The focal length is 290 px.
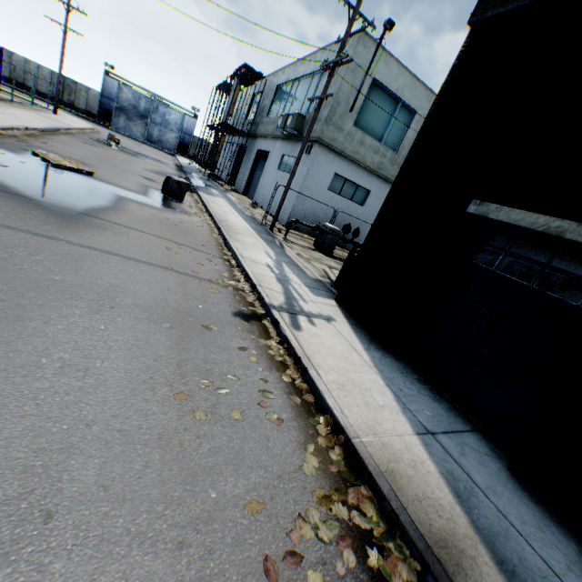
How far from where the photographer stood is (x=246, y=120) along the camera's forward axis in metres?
28.8

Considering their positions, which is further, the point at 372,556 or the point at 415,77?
the point at 415,77

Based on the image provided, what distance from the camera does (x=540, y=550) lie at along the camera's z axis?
2945mm

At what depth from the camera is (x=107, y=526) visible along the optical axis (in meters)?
1.92

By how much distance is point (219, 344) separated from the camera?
4.30 meters

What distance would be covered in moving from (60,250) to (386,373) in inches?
235

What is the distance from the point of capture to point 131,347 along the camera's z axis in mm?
3504

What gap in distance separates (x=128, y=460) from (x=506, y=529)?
148 inches

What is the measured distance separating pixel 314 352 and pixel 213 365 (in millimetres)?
1717

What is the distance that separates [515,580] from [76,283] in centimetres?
597

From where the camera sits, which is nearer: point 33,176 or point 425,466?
point 425,466

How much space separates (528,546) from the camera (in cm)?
293

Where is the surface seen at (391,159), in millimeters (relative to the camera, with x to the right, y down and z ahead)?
(6011, -7860, 17406)

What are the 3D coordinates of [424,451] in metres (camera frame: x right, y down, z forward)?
(1.66, 2.00, 3.63)

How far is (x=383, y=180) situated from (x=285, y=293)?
47.2 feet

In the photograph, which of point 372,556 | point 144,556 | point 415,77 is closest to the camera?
point 144,556

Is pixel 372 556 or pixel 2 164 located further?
pixel 2 164

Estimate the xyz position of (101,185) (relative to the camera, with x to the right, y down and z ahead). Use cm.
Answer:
(-646, -361, 991)

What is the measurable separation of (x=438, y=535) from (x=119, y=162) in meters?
19.4

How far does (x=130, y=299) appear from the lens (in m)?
4.42

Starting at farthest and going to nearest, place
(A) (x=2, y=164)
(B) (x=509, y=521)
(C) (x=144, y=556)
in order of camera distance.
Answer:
(A) (x=2, y=164), (B) (x=509, y=521), (C) (x=144, y=556)

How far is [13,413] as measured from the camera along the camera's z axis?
7.61 feet

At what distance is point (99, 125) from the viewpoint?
36094mm
